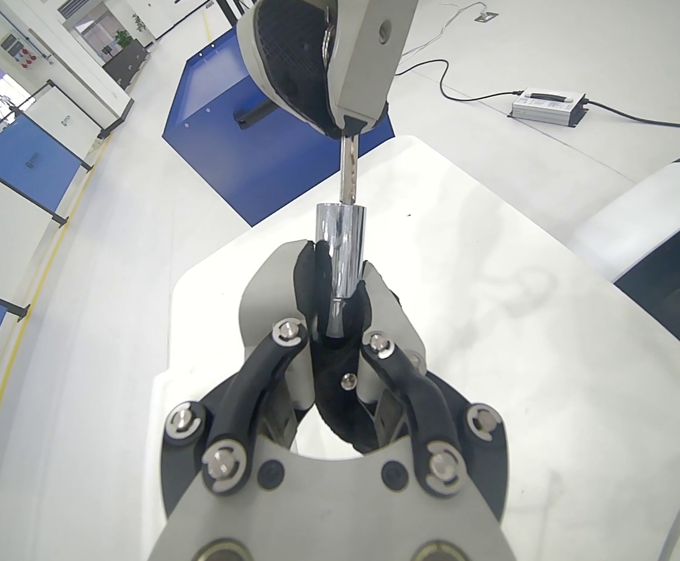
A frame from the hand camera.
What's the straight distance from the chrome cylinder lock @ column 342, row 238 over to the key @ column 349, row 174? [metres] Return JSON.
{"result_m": 0.025}
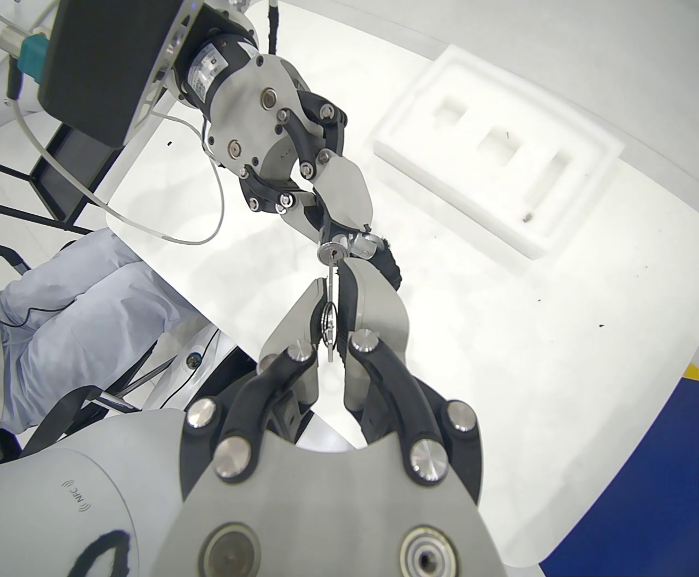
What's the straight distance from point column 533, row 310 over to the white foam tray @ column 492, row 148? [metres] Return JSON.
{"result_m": 0.244}
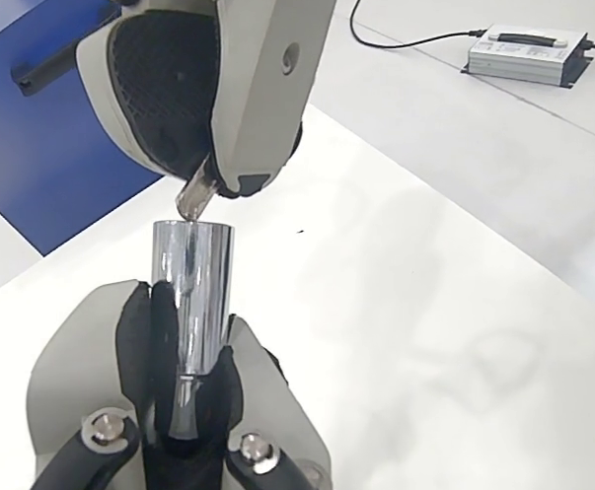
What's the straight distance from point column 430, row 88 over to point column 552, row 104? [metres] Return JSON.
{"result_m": 0.333}
